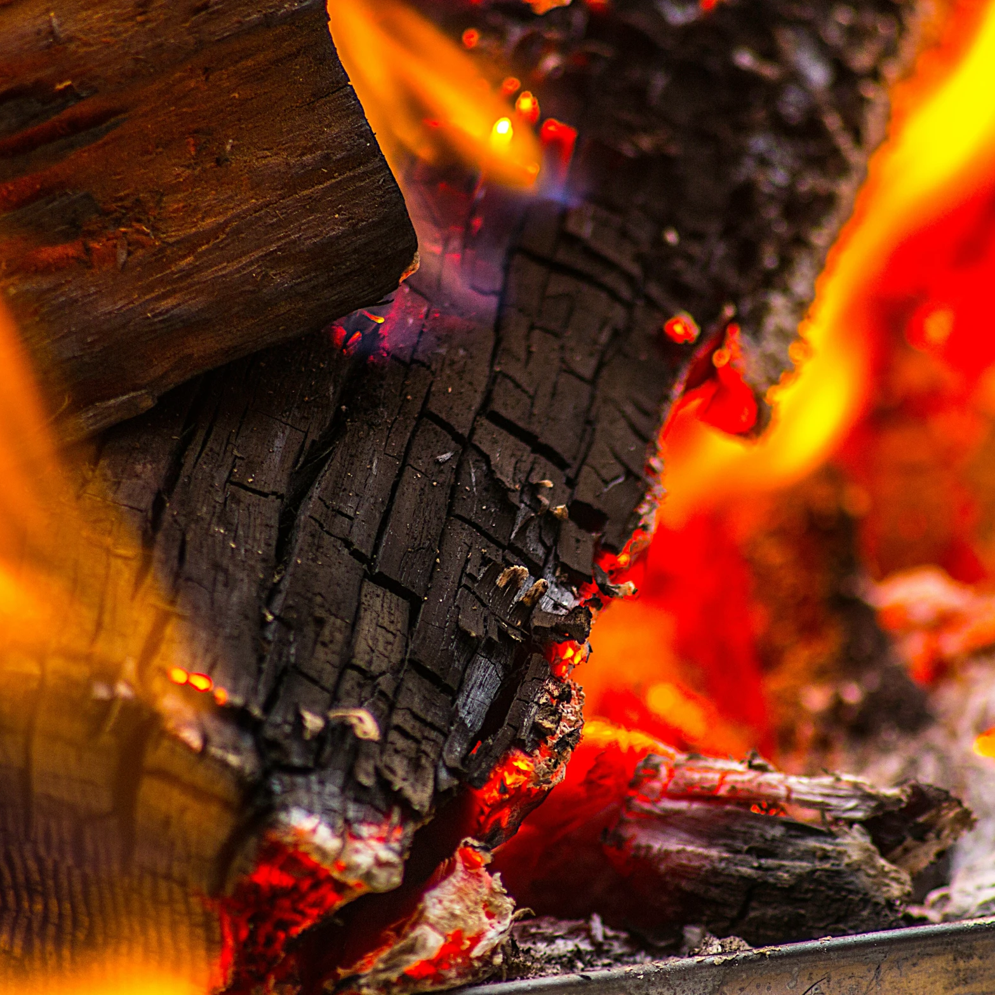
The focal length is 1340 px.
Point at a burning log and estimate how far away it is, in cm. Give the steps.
Location: (722, 846)
Edges: (517, 837), (942, 851)
Size in pixels = sqrt((942 - 517)^2 + (851 - 837)^2) = 425 px
Physical size: about 9.0 cm
Depth = focal length * physical size / size in pixels = 1340 * 9.0 / 425 = 28.4 cm
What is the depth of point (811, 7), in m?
0.378
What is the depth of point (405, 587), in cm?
25.5
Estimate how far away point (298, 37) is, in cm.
24.4
